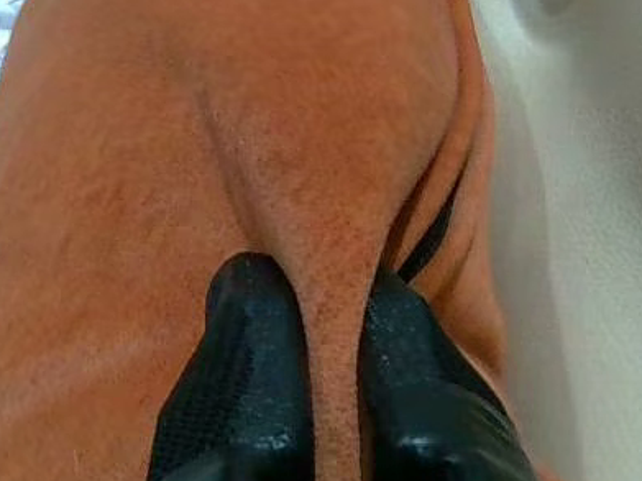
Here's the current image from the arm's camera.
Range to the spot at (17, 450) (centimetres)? around 11.4 centimetres
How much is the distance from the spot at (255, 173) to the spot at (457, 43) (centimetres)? around 5.6 centimetres
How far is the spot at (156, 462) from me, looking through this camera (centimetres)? around 6.3 centimetres
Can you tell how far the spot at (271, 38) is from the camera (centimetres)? around 10.4 centimetres
